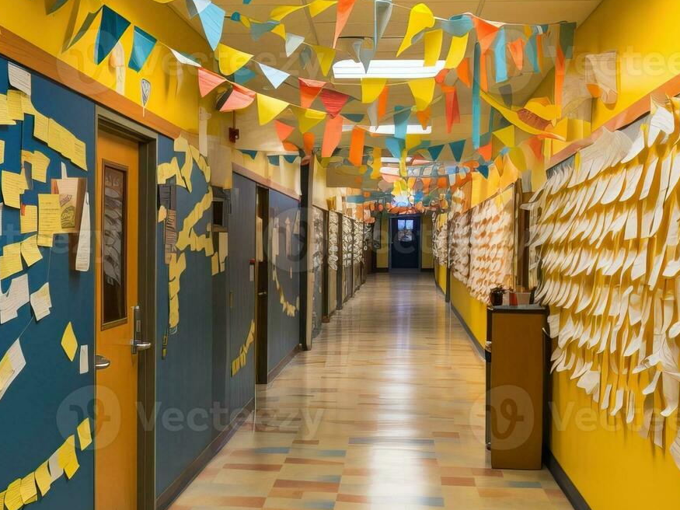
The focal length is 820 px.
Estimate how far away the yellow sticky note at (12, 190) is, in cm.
263.9
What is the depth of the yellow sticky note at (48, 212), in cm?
293.4
